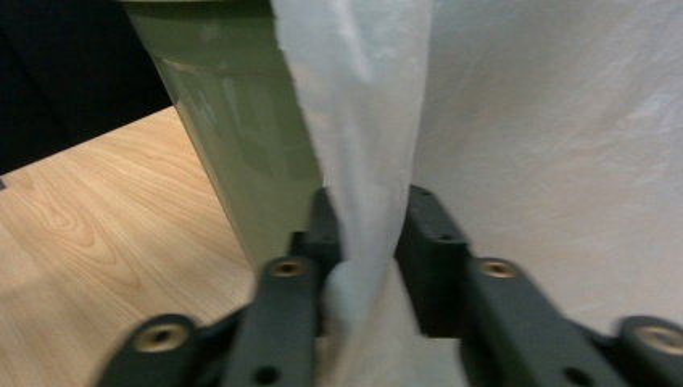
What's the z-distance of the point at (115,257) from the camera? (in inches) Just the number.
11.3
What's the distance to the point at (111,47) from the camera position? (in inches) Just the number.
41.5
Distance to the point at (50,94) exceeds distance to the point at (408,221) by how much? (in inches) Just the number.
35.0
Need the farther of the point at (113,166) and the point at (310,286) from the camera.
point at (113,166)
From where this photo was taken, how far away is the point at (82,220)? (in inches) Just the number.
13.0
